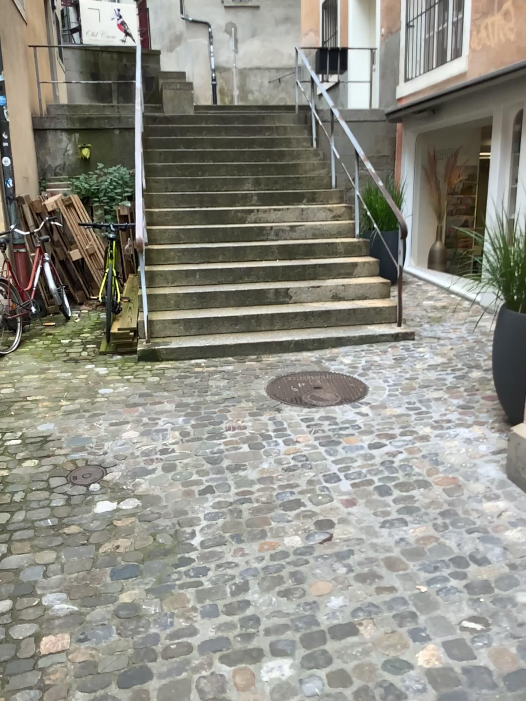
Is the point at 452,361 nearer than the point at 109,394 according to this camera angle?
No

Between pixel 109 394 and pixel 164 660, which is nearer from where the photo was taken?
pixel 164 660

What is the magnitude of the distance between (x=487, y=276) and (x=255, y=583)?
215 centimetres

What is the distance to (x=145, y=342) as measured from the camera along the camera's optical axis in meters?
4.85

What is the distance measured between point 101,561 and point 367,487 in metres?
1.25

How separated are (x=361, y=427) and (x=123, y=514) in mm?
1480

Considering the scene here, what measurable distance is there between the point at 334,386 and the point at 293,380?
1.02 ft

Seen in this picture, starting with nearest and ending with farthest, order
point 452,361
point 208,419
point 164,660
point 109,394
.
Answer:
point 164,660
point 208,419
point 109,394
point 452,361

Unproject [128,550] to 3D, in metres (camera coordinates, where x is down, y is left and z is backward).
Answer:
(0.86, 0.55, -2.39)

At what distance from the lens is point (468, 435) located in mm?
3236

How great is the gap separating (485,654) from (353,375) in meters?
2.53

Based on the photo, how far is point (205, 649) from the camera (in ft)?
6.26

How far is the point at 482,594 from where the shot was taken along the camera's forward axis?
2096 mm

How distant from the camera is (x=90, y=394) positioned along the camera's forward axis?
3980 millimetres

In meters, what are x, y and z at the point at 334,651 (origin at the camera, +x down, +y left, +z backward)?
(1.00, -0.23, -1.88)

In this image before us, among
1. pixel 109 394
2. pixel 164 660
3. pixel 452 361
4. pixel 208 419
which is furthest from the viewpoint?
pixel 452 361

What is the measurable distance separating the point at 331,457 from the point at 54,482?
1424mm

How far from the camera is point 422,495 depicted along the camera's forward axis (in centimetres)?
269

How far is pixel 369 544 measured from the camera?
237cm

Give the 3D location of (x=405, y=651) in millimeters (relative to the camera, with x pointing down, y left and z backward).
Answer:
(992, -461, -1864)

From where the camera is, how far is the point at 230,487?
9.33ft

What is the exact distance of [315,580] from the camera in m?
2.19

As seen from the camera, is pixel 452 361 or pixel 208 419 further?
pixel 452 361
